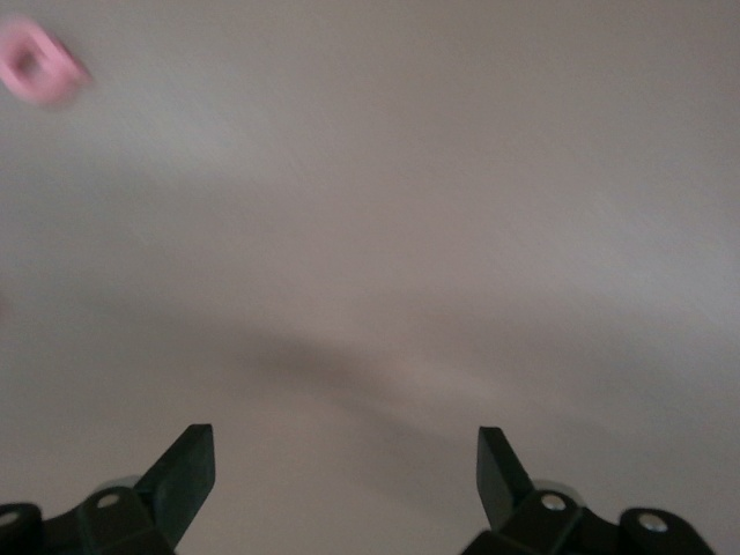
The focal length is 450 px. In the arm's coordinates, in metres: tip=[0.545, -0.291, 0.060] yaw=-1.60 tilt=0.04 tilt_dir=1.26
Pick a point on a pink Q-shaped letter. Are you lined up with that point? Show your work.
Pink Q-shaped letter: pixel (39, 72)
Going straight down, the gripper lands at: (358, 393)
Offset right in the picture ≈ -0.155 m
Offset up in the picture ≈ 0.163 m
Picture right, in the arm's axes = (cos(yaw), sin(yaw)) = (cos(-1.60), sin(-1.60)) = (-0.029, -1.000)
Picture up, in the arm's axes = (-sin(yaw), cos(yaw)) = (1.000, -0.029)
Move = offset right * picture right + offset up * picture up = -0.155 * (-0.029, -1.000) + 0.163 * (1.000, -0.029) = (0.167, 0.150) m
Goal = tip + move = (0.545, -0.291) + (0.167, 0.150) = (0.712, -0.141) m
Length of the move = sqrt(0.167^2 + 0.150^2) = 0.224 m
Lined up (within 0.02 m)? 0.224 >= 0.02, so no
